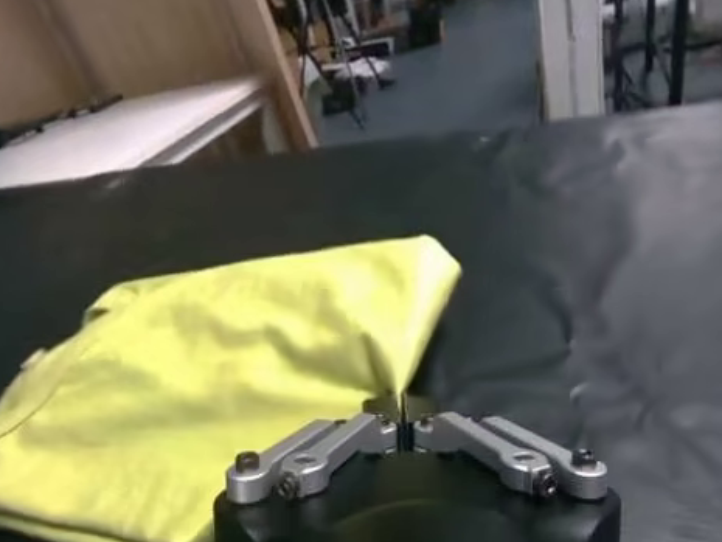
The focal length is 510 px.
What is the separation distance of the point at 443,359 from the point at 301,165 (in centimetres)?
38.6

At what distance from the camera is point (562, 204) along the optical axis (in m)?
0.39

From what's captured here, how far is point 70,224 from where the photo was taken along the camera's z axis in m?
0.67

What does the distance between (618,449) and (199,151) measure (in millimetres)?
1005

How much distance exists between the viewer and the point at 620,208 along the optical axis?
36.3 cm

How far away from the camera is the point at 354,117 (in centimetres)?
337.5

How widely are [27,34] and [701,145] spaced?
2264 millimetres

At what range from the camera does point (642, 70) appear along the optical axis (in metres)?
2.74

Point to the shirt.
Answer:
[232, 378]

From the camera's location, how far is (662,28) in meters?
2.92

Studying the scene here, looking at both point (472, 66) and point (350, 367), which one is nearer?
point (350, 367)

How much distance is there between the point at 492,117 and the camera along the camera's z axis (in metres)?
2.88

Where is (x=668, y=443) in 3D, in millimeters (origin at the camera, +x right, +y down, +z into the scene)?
(131, 73, 211)

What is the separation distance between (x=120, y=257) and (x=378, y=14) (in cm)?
573.9

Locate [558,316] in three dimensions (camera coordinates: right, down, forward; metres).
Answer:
(0.114, 0.026, 0.292)

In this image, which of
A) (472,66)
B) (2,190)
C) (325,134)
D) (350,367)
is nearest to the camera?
(350,367)

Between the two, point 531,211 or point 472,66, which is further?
point 472,66

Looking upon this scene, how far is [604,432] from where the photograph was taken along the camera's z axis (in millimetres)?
223
